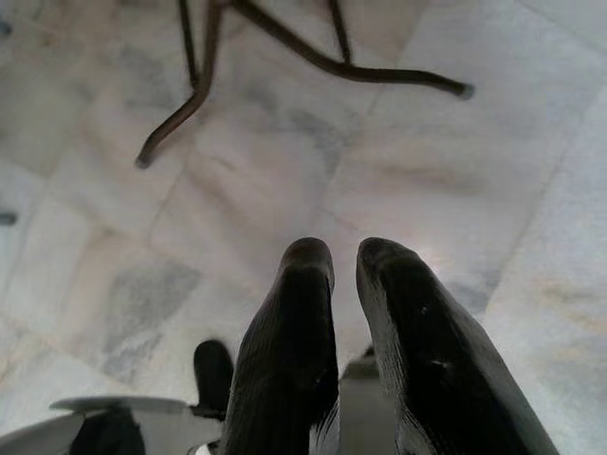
Between the spot at pixel (517, 287) and the spot at pixel (204, 124), what's closest to the camera?
spot at pixel (517, 287)
distance camera the spot at pixel (263, 199)
In inches, please. No need to be exact. Just the number.
28
how far away is the spot at pixel (227, 319) from the camera in this shot
In inches, please. No need to be exact. Just the number.
27
The spot at pixel (563, 103) or the spot at pixel (125, 27): which one is farther away from the camera?
spot at pixel (125, 27)
Give me the range from the camera to the spot at pixel (225, 276). In inches, please. No need to be exact. Just the number.
27
